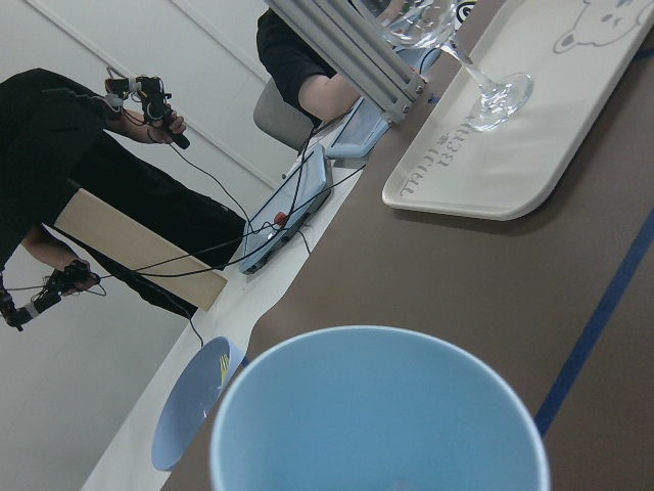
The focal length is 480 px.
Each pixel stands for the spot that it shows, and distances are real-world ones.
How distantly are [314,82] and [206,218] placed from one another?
23.82 inches

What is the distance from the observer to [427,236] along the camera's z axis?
439mm

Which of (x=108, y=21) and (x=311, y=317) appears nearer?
(x=311, y=317)

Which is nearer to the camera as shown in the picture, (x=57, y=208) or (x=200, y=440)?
(x=200, y=440)

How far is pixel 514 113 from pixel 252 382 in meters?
0.373

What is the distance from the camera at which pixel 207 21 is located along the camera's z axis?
2.294 meters

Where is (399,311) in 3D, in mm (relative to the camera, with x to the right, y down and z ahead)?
(62, 55, 412)

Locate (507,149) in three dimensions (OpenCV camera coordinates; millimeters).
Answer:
(157, -86, 415)

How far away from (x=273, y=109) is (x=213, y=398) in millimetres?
1038

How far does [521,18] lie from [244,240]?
785 mm

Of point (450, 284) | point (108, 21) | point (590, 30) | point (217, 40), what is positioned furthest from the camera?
point (217, 40)

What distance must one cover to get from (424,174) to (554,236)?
0.199 meters

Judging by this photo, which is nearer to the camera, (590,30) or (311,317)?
(590,30)

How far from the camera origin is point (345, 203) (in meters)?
0.623

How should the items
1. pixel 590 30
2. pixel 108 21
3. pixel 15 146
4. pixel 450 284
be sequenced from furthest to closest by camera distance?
pixel 108 21, pixel 15 146, pixel 590 30, pixel 450 284

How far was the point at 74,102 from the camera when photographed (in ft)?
3.284

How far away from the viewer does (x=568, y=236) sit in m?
0.315

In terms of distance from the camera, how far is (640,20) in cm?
36.7

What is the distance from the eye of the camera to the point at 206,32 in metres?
2.299

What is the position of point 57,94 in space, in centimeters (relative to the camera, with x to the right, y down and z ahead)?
(-56.2, -32.0, 98.6)

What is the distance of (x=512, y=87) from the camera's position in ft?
1.508

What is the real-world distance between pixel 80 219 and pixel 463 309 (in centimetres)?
95.0

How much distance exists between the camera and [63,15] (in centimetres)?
202.8
